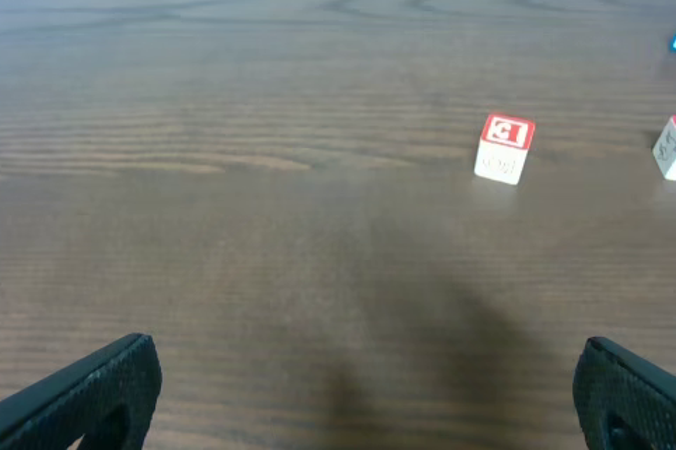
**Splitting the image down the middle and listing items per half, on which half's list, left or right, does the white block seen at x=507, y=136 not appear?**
left

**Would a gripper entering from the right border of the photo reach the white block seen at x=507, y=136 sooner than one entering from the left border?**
yes

